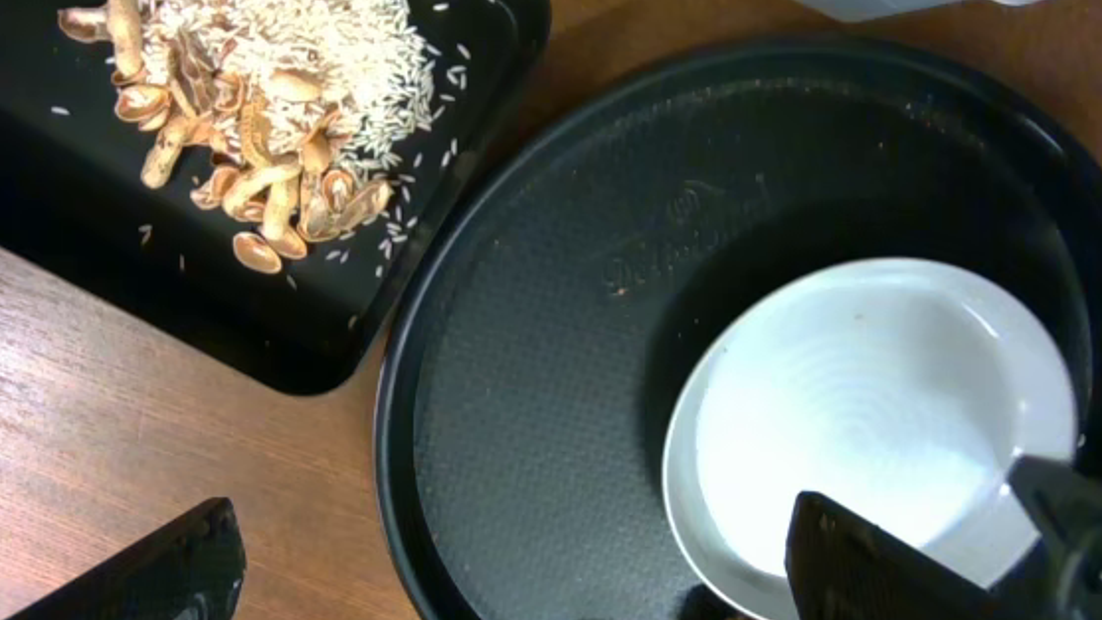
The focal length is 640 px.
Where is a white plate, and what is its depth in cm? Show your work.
Pixel: (871, 393)
Opposite edges: (664, 482), (1069, 390)
Size in pixels = sqrt((1069 - 664)^2 + (482 - 390)^2) = 415 px
Actual size ≈ 20.3 cm
Depth = focal length * actual size / size in pixels = 640 * 20.3 / 415 = 31.3 cm
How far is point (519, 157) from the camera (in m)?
0.26
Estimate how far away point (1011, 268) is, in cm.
30.0
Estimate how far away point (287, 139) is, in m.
0.26
